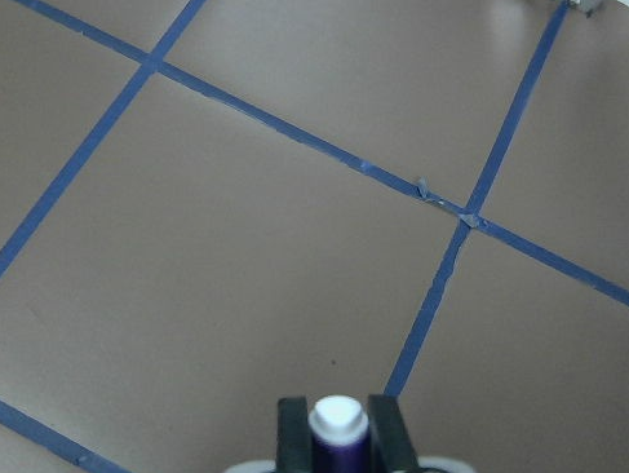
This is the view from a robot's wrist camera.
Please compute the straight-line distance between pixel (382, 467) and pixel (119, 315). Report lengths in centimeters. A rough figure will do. about 27cm
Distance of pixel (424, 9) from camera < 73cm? yes
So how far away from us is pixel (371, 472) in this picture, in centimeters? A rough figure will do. about 12cm
